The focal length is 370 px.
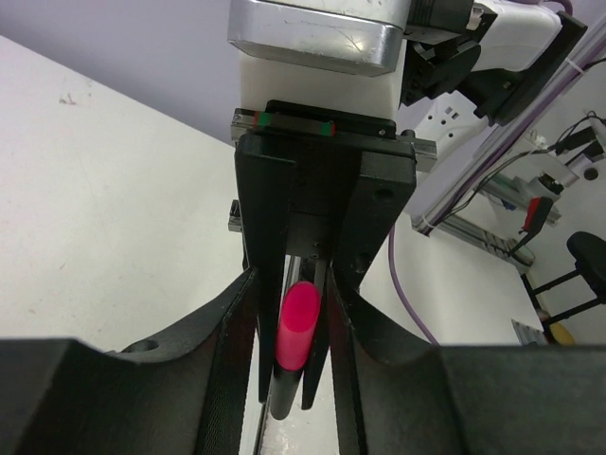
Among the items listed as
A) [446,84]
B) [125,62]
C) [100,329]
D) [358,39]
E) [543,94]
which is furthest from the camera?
[125,62]

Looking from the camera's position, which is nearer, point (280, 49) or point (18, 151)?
point (280, 49)

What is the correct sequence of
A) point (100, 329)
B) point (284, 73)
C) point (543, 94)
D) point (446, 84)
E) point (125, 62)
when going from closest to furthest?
point (284, 73) < point (446, 84) < point (100, 329) < point (543, 94) < point (125, 62)

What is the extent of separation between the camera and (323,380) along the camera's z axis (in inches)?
18.81

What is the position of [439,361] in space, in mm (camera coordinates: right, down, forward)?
(12, 12, 33)

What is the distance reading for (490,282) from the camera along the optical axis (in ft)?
2.828

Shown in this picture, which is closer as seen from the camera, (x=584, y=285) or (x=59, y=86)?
(x=59, y=86)

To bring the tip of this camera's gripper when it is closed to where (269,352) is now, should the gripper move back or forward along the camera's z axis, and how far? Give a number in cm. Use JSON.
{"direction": "forward", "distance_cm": 2.0}

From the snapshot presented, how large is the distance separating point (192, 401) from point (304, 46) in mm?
79

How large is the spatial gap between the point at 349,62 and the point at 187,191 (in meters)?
0.558

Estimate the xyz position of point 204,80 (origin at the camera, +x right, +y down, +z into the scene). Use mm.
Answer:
(-201, -291, 711)

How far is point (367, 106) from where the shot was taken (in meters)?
0.133

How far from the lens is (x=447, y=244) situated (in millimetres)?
888

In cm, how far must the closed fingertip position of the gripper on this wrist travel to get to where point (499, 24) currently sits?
27.5

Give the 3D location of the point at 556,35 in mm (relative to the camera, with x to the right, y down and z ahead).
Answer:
(240, -189, 355)

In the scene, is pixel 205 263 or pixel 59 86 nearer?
pixel 205 263

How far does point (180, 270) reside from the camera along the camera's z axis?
498 millimetres

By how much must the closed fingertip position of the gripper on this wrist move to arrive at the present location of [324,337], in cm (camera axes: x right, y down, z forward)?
(1.5, 2.3, 1.6)

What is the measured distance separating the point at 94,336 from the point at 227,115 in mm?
503

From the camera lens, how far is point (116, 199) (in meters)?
0.529

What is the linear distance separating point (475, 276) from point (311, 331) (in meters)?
0.796

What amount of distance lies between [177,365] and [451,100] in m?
0.461

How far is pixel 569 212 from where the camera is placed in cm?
234.5

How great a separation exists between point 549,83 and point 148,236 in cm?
68.2

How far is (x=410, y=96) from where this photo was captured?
22.9 centimetres

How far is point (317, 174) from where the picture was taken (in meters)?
0.142

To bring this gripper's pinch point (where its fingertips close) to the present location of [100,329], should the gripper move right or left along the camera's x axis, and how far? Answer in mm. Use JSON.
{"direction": "left", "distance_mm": 220}
